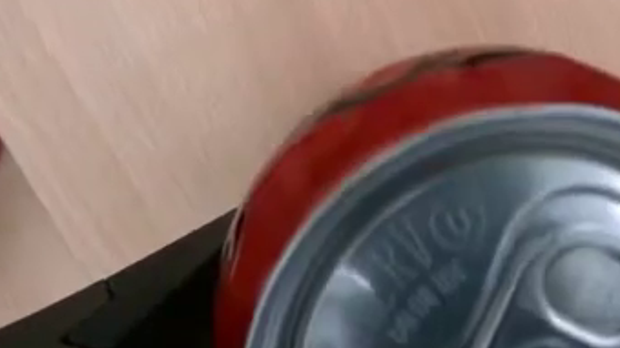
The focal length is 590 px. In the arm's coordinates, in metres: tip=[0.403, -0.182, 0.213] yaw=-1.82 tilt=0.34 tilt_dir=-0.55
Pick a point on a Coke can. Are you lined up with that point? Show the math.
Coke can: pixel (515, 283)
Spot straight below the gripper: (450, 224)
Gap right in the picture ≈ -0.003 m
Gap up in the picture ≈ 0.003 m
Picture right, in the arm's axes = (cos(yaw), sin(yaw)) = (cos(-1.82), sin(-1.82)) = (-0.247, -0.969)
Picture up, in the arm's axes = (-sin(yaw), cos(yaw)) = (0.969, -0.247)
Move = gap right · picture right + gap up · picture up = -0.003 · (-0.247, -0.969) + 0.003 · (0.969, -0.247) = (0.004, 0.002) m
Target = tip + move = (0.403, -0.182) + (0.004, 0.002) = (0.407, -0.180) m
Distance to move = √(0.004² + 0.002²) = 0.004 m
Lined up (within 0.02 m)? 0.004 < 0.02, so yes
